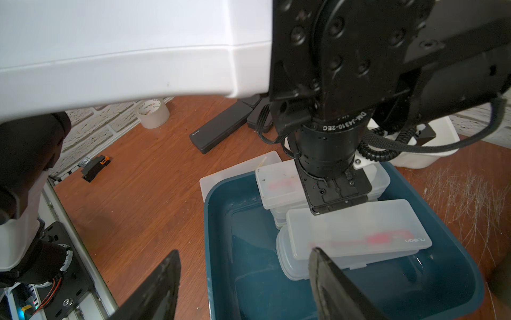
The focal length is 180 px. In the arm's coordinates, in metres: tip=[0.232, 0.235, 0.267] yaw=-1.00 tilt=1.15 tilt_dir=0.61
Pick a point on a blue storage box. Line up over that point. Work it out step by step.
Blue storage box: pixel (206, 222)
Spot straight below the gripper: (262, 296)
Error right in the picture: about -0.088 m
Error up in the picture: about 0.092 m
Picture right, in the arm's axes = (cos(yaw), sin(yaw)) = (cos(-1.00), sin(-1.00)) = (0.540, -0.841)
Picture up, in the arm's axes = (-sin(yaw), cos(yaw)) = (0.841, 0.540)
Move = error right * picture right + error up * picture up = -0.088 * (0.540, -0.841) + 0.092 * (0.841, 0.540) = (0.030, 0.124) m
Goal = tip + move = (0.232, 0.235) + (0.030, 0.124) = (0.262, 0.359) m
Length of the move = sqrt(0.030^2 + 0.124^2) = 0.128 m
Lined up to begin with (within 0.02 m)? 0.128 >= 0.02, so no
